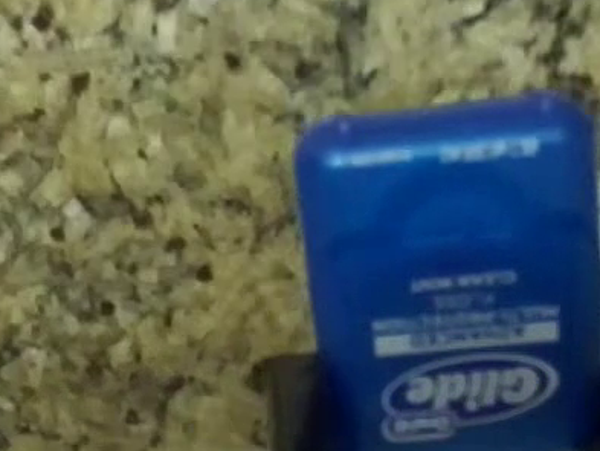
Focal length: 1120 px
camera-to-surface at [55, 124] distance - 9.5 inches
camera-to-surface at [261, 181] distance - 9.6 inches
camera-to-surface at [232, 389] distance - 10.3 inches
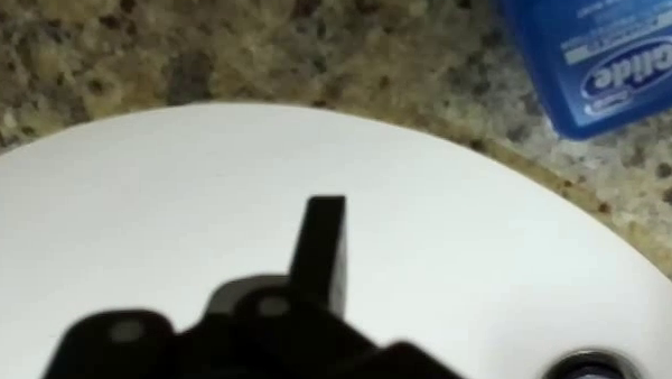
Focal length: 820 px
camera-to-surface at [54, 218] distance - 9.1 inches
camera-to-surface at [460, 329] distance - 14.6 inches
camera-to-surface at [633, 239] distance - 7.9 inches
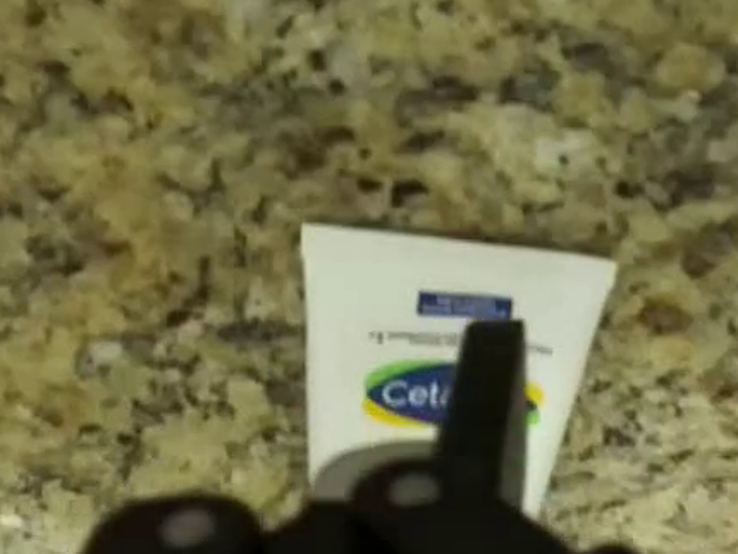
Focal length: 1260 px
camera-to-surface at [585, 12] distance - 8.3 inches
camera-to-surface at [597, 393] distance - 10.8 inches
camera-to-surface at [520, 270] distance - 9.8 inches
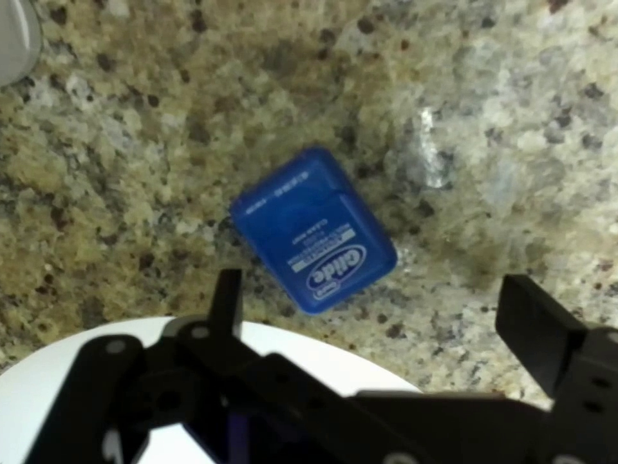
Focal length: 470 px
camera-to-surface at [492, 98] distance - 6.1 inches
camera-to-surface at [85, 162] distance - 6.7 inches
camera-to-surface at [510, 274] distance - 6.3 inches
